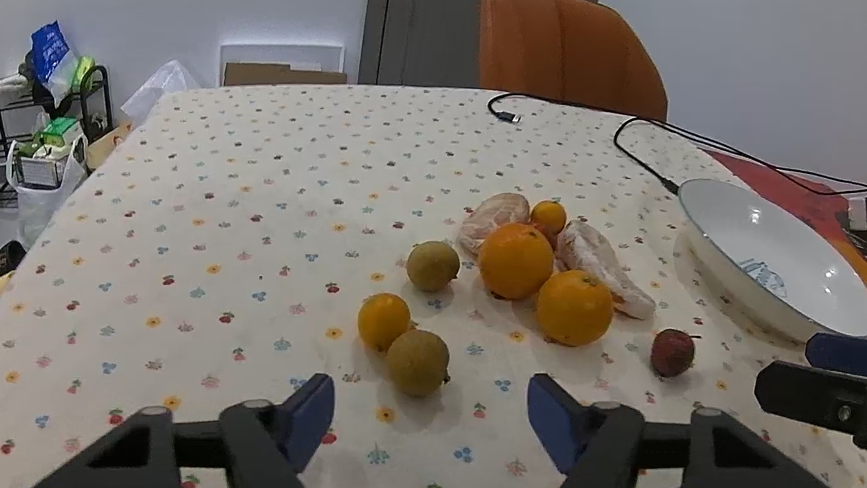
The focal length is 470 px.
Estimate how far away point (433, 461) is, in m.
0.17
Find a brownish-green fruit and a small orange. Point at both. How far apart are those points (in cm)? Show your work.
Brownish-green fruit: pixel (418, 362), depth ≈ 18.2 cm
Small orange: pixel (382, 321), depth ≈ 19.8 cm
Gap in the image plane ≈ 2.1 cm
Depth gap = 19.8 - 18.2 = 1.6 cm
Distance = sqrt(gap in the image plane^2 + depth gap^2) = sqrt(2.1^2 + 1.6^2) = 2.6 cm
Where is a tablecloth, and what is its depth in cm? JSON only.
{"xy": [218, 241], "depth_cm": 25.0}
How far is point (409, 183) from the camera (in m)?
0.34
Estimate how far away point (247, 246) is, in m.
0.25
